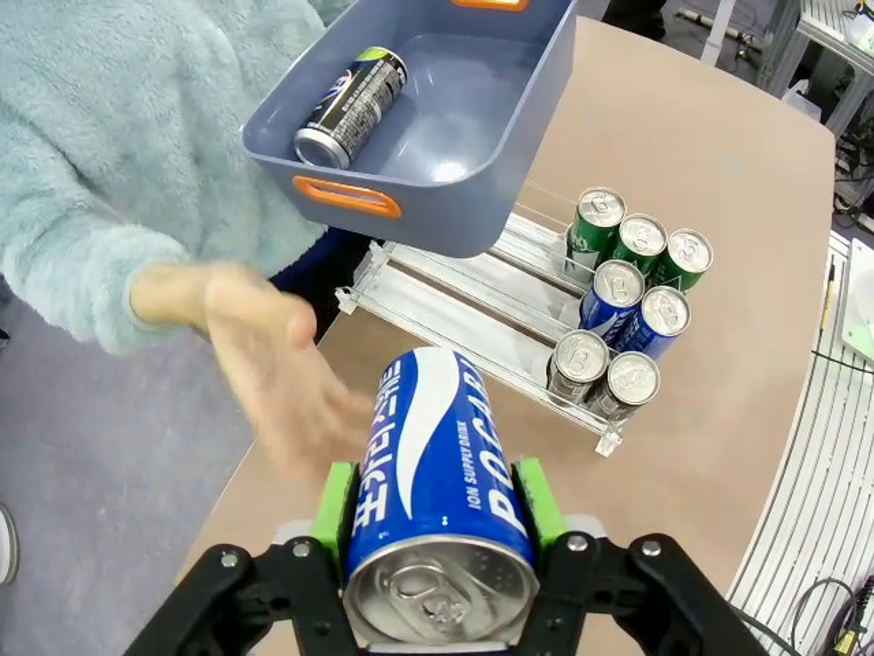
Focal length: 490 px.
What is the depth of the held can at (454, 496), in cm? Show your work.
Actual size ~ 4.2 cm
Edges: (358, 500), (515, 495)
Size in pixels = sqrt((515 - 358)**2 + (500 - 495)**2) = 157 px
Distance = focal length * actual size / size in pixels = 490 * 4.2 / 157 = 13.1 cm
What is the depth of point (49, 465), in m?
1.52
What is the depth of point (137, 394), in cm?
160.5
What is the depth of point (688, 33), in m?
2.04
